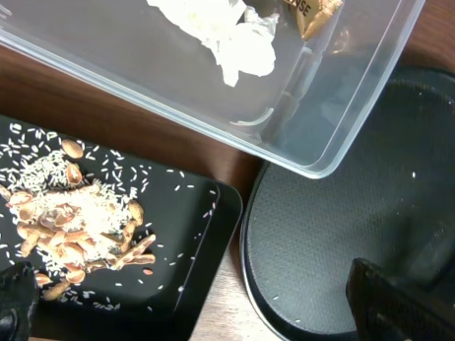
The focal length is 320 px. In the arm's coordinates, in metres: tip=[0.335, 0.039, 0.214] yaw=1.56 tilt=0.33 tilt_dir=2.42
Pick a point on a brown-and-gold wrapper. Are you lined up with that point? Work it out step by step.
Brown-and-gold wrapper: at (313, 1)
Spot straight below the gripper: (143, 150)
Error right in the image ≈ 0.150 m
Error up in the image ≈ 0.136 m
Image right, in the arm's axes = (cos(yaw), sin(yaw)) = (cos(1.56), sin(1.56)) = (0.011, 1.000)
Image up, in the arm's axes = (-sin(yaw), cos(yaw)) = (-1.000, 0.011)
Move = error right × image right + error up × image up = 0.150 × (0.011, 1.000) + 0.136 × (-1.000, 0.011) = (-0.134, 0.151) m
Target = tip + move = (0.335, 0.039) + (-0.134, 0.151) = (0.201, 0.190) m
Length of the move = √((-0.134)² + 0.151²) = 0.202 m
Lined up (within 0.02 m)? 0.202 ≥ 0.02, so no
